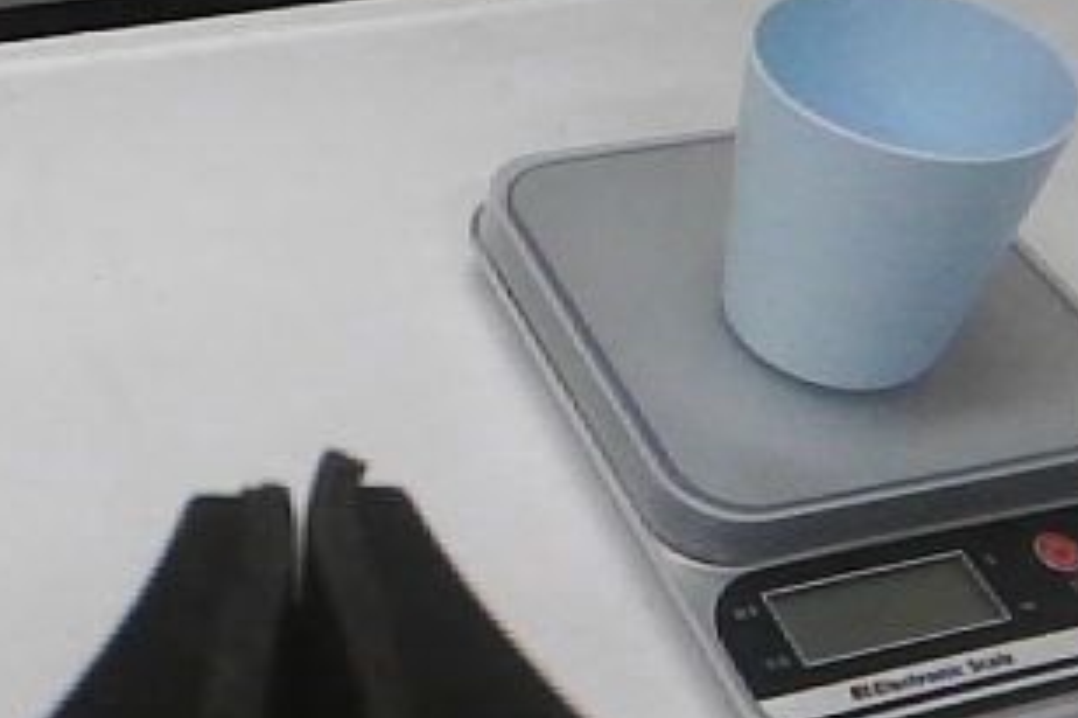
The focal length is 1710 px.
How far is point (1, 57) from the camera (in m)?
0.606
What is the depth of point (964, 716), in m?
0.379
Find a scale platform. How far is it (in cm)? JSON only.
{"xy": [964, 555], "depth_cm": 41.5}
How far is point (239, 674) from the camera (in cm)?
9.3
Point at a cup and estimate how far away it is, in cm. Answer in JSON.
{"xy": [908, 117], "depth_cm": 44.2}
